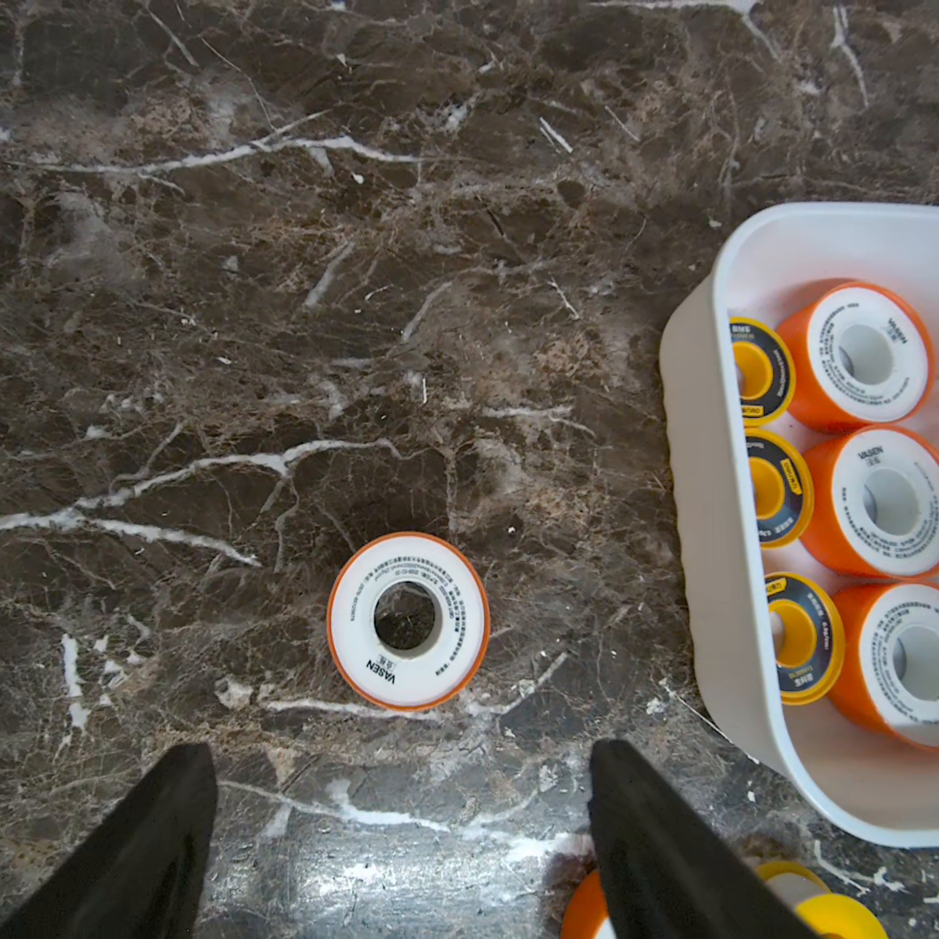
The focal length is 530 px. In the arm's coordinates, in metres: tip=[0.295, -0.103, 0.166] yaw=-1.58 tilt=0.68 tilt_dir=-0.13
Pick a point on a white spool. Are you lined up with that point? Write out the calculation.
White spool: pixel (406, 679)
Going straight down, the gripper lands at: (368, 660)
Offset right in the picture ≈ 0.016 m
Offset up in the picture ≈ -0.008 m
Picture right, in the arm's axes = (cos(yaw), sin(yaw)) = (cos(-1.58), sin(-1.58)) = (-0.009, -1.000)
Picture up, in the arm's axes = (-sin(yaw), cos(yaw)) = (1.000, -0.009)
Move = offset right · picture right + offset up · picture up = 0.016 · (-0.009, -1.000) + (-0.008) · (1.000, -0.009) = (-0.008, -0.016) m
Target = tip + move = (0.295, -0.103) + (-0.008, -0.016) = (0.287, -0.119) m
Length of the move = √((-0.008)² + (-0.016)²) = 0.018 m
Lined up (within 0.02 m)? 0.018 < 0.02, so yes
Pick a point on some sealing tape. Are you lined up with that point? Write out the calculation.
Sealing tape: pixel (860, 343)
Going straight down, the gripper lands at: (368, 660)
Offset right in the picture ≈ 0.253 m
Offset up in the picture ≈ 0.141 m
Picture right, in the arm's axes = (cos(yaw), sin(yaw)) = (cos(-1.58), sin(-1.58)) = (-0.009, -1.000)
Picture up, in the arm's axes = (-sin(yaw), cos(yaw)) = (1.000, -0.009)
Move = offset right · picture right + offset up · picture up = 0.253 · (-0.009, -1.000) + 0.141 · (1.000, -0.009) = (0.139, -0.254) m
Target = tip + move = (0.295, -0.103) + (0.139, -0.254) = (0.434, -0.357) m
Length of the move = √(0.139² + (-0.254)²) = 0.290 m
Lined up (within 0.02 m)? 0.290 ≥ 0.02, so no
